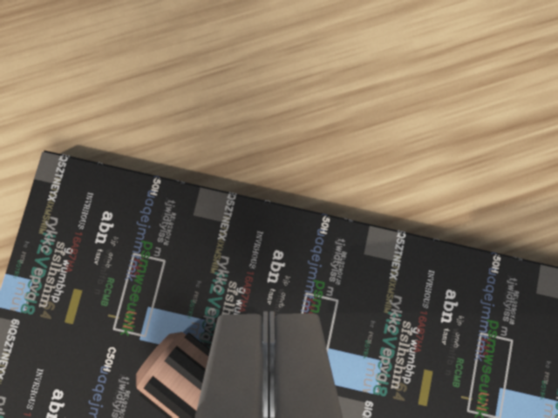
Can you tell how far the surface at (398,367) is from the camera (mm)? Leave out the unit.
152
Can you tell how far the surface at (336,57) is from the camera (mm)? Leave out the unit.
176
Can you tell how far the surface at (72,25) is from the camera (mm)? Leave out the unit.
176
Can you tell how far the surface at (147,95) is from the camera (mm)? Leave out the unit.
173
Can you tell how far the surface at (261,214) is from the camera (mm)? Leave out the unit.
158
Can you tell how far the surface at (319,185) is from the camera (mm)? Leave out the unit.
169
